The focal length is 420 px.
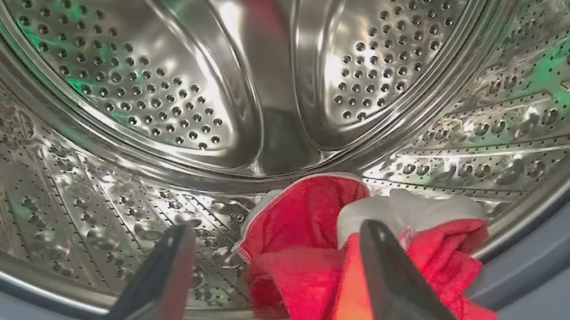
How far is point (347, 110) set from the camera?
46.4 centimetres

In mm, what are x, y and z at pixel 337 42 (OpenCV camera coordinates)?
(55, -120, 431)

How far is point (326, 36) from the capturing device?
0.43 meters

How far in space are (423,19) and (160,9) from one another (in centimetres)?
26.1

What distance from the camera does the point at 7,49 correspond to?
417 mm

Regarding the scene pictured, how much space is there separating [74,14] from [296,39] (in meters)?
0.22

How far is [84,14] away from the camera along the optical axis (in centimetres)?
42.1

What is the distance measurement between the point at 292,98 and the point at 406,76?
123mm

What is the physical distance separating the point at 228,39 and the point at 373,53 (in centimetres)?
14.9

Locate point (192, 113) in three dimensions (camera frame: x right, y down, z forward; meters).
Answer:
(-0.102, -0.051, 0.469)

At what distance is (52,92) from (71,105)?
23 millimetres

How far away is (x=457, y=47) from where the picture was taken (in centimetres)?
40.8

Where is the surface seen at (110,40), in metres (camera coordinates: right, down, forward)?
(-0.178, -0.122, 0.434)

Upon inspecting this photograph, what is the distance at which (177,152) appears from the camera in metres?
0.48

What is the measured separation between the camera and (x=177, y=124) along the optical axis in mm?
473

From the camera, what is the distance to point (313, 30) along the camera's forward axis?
1.394ft

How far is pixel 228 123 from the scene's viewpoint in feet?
1.55

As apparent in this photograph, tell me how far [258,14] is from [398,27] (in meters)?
0.14
